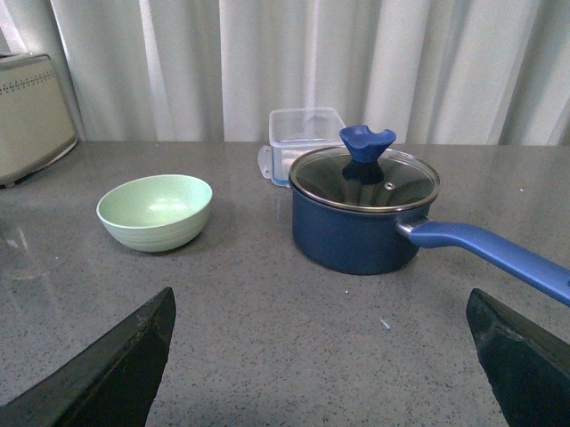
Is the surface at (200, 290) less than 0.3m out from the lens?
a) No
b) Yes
a)
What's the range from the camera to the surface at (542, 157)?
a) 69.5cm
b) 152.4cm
a)
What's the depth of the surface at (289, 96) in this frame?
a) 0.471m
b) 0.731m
b)
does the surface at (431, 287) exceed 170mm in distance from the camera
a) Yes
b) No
a)
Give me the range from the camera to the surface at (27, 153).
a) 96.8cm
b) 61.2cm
b)
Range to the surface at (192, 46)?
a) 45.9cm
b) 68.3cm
b)
